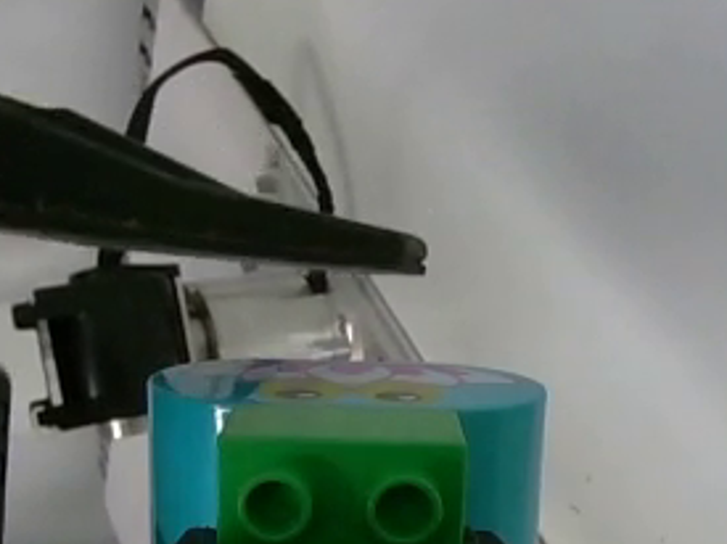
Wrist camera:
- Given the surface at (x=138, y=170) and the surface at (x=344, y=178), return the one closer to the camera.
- The surface at (x=138, y=170).
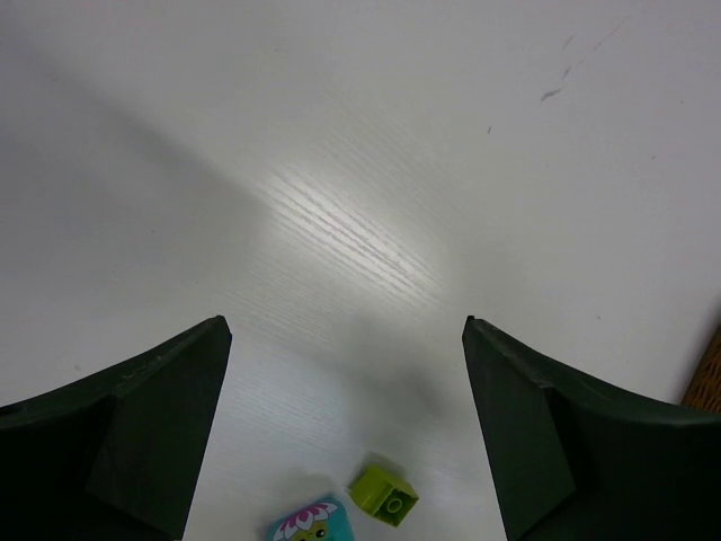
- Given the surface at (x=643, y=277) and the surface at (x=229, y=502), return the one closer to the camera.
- The surface at (x=229, y=502).
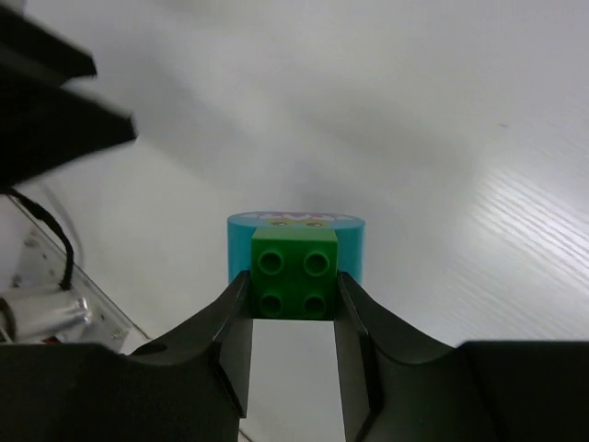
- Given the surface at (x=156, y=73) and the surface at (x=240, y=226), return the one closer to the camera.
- The surface at (x=240, y=226).
